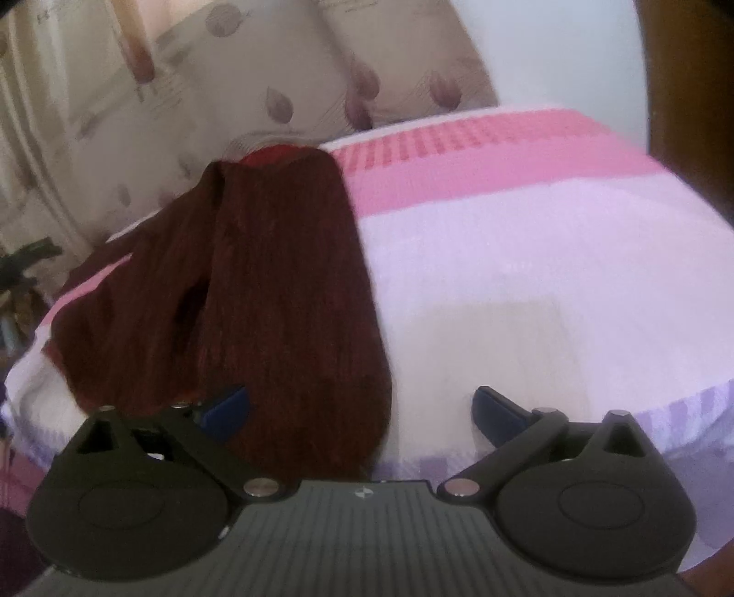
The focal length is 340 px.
The spot at pixel (x=478, y=59) has a depth from the camera of 0.467 m.
The spot at pixel (x=537, y=548) has a depth from the camera of 0.037 m.
The spot at pixel (x=395, y=121) has a depth from the camera of 0.564 m.
The spot at pixel (x=193, y=363) has a depth from the camera of 0.222 m.
The spot at pixel (x=489, y=234) has a depth from the camera of 0.246 m.
